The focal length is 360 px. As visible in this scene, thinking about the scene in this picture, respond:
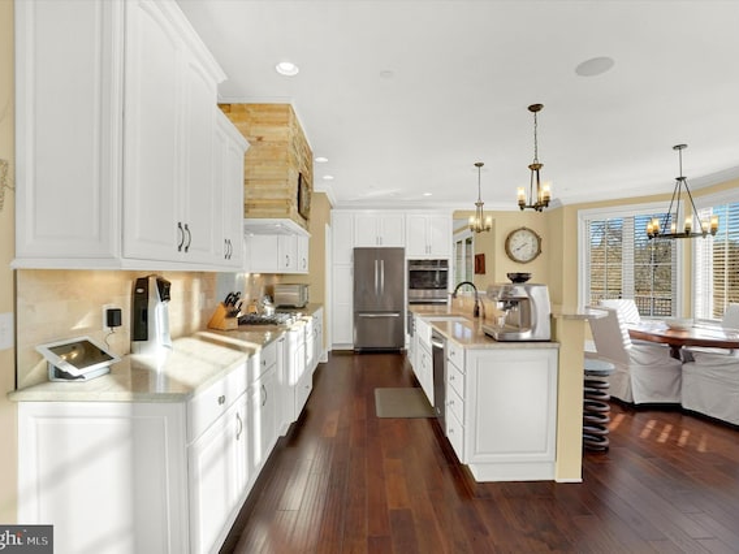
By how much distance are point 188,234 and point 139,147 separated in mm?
475

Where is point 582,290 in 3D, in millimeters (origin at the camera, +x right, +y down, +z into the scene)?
(3673, 235, 6012)

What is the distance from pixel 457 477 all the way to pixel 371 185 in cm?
413

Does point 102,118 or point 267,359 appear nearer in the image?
point 102,118

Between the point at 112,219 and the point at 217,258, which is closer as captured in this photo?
the point at 112,219

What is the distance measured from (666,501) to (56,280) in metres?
3.36

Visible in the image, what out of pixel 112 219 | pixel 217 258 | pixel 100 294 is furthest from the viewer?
pixel 217 258

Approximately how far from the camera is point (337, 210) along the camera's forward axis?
641 cm

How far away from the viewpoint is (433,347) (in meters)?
3.09

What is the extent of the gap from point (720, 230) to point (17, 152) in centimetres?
682

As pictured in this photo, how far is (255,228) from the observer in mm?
3118

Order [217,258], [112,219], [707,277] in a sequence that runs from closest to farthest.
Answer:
[112,219] < [217,258] < [707,277]

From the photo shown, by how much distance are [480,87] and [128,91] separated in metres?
2.24

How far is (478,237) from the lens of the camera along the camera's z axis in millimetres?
7456

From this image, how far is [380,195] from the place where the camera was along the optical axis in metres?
6.04

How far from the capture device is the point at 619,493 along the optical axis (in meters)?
2.13

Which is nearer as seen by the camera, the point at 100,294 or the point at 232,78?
the point at 100,294

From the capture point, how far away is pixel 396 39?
2068 millimetres

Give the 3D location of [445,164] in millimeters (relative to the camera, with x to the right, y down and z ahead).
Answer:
(962, -1415, 4437)

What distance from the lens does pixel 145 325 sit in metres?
1.95

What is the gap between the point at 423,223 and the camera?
642 centimetres

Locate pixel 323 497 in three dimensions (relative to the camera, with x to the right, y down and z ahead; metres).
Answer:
(-0.27, 1.31, 2.11)

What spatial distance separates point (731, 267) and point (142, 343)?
646 cm
